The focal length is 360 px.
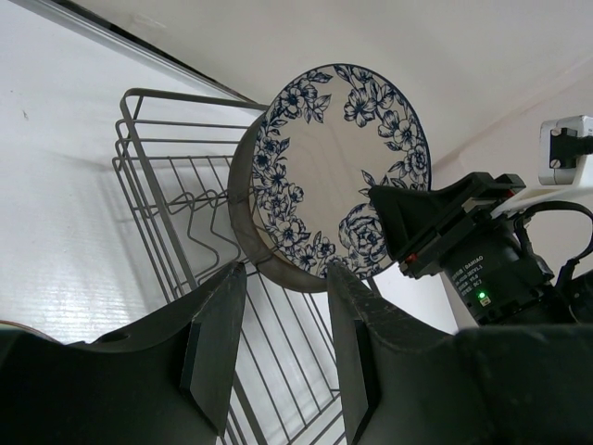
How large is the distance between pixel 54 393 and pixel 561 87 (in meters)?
1.026

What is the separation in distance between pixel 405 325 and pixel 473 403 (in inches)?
1.89

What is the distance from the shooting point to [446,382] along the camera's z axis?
3.8 centimetres

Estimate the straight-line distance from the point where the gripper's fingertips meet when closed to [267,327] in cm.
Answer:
33.9

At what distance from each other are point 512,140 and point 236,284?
0.946 metres

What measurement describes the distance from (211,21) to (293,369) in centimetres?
50.4

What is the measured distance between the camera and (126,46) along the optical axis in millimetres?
507

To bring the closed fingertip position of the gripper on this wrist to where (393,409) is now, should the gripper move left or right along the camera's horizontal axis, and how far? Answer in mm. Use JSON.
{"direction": "right", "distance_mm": 21}

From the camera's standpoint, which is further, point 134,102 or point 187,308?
point 134,102

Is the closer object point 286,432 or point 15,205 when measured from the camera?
point 15,205

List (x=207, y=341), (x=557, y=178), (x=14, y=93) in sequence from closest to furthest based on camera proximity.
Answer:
(x=207, y=341), (x=557, y=178), (x=14, y=93)

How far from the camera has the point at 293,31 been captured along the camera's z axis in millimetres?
566

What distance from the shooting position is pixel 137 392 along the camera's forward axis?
55mm

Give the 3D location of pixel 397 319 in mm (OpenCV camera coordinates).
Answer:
(23, 21, 85)

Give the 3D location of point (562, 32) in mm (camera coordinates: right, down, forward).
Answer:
(493, -365, 672)

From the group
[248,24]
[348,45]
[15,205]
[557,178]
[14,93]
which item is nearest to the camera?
[557,178]

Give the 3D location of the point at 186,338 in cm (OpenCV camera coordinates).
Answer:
(-2.3, 2.3, 7.5)

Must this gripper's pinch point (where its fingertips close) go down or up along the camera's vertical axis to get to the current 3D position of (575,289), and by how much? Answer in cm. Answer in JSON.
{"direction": "down", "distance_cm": 2.1}

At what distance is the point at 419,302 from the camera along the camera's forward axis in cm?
79.2

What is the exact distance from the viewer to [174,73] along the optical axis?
21.81 inches

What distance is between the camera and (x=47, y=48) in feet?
1.371

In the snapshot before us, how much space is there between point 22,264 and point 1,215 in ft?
0.158

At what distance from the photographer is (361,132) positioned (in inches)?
13.80

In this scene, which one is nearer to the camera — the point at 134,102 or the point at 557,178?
the point at 557,178

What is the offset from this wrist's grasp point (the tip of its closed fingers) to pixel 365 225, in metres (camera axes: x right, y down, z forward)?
(0.071, -0.018, 0.209)

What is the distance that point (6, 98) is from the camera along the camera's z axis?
0.359m

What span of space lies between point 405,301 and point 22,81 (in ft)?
2.309
